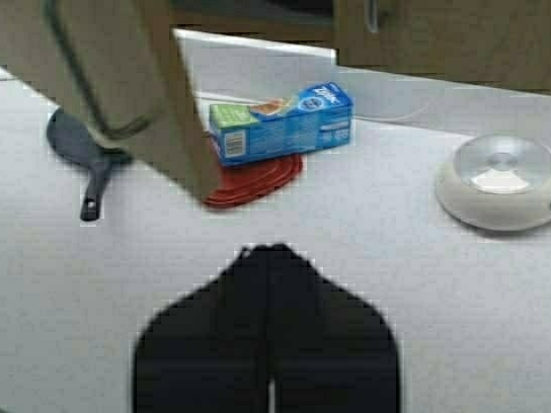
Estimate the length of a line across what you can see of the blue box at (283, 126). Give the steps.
Real size ≈ 7.2 cm
Edge pixels: (278, 99), (289, 154)
Size in pixels = sqrt((289 - 278)^2 + (154 - 99)^2) = 56 px
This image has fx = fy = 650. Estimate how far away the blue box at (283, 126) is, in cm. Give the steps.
Depth = focal length * real size / size in pixels = 650 * 7.2 / 56 = 83.6 cm
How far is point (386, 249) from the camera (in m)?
0.755
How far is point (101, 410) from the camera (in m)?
0.648
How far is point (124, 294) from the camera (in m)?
0.742
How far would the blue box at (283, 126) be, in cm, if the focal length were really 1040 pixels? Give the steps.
Depth = focal length * real size / size in pixels = 1040 * 7.2 / 56 = 133.7 cm
